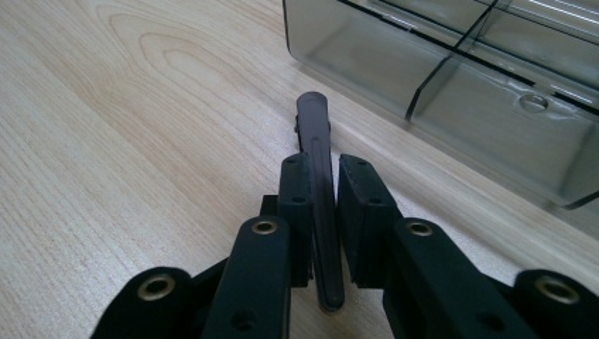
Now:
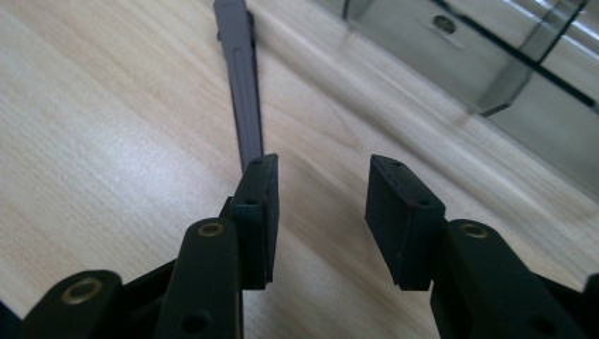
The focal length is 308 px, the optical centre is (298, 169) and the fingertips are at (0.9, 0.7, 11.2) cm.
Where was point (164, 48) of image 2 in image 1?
[226, 138]
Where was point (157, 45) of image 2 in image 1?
[219, 135]
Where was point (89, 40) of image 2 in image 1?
[153, 127]
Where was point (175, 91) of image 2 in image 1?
[230, 176]
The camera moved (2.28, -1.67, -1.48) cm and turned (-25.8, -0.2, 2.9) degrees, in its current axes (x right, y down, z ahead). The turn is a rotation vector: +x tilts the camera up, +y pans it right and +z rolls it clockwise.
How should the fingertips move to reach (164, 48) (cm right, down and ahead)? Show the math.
In image 1: (226, 138)
Lens distortion: small
With the camera's turn undone = (226, 138) rotated by (25.8, 0.2, -2.9) degrees = (210, -15)
Shift in y = -15 - 48 = -63 px
Pixels from centre = -15 - 169 = -184 px
Depth = (focal length * move down - pixels from centre * move ahead) / shift = (308 * (-1.67) - (-184) * (-1.48)) / (-63) = (-514.36 - 272.32) / (-63) = -786.68 / (-63) = 12.5 cm
Right of the camera = (x - centre x) * depth / focal length = (164 - 298) * 12.5 / 308 = -5.4 cm
Down from the camera = (y - centre y) * depth / focal length = (48 - 169) * 12.5 / 308 = -4.9 cm
Offset = (right, down, depth) - fingertips = (-5.4, -4.9, 12.5) - (0.9, 0.7, 11.2) = (-6.3, -5.6, 1.3) cm
Between the fingers? no
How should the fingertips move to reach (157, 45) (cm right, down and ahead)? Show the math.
In image 1: (219, 135)
Lens distortion: small
With the camera's turn undone = (219, 135) rotated by (25.8, 0.2, -2.9) degrees = (201, -19)
Shift in y = -19 - 45 = -64 px
Pixels from centre = -19 - 169 = -188 px
Depth = (focal length * move down - pixels from centre * move ahead) / shift = (308 * (-1.67) - (-188) * (-1.48)) / (-64) = (-514.36 - 278.24) / (-64) = -792.6 / (-64) = 12.4 cm
Right of the camera = (x - centre x) * depth / focal length = (157 - 298) * 12.4 / 308 = -5.7 cm
Down from the camera = (y - centre y) * depth / focal length = (45 - 169) * 12.4 / 308 = -5.0 cm
Offset = (right, down, depth) - fingertips = (-5.7, -5.0, 12.4) - (0.9, 0.7, 11.2) = (-6.6, -5.7, 1.2) cm
Between the fingers? no
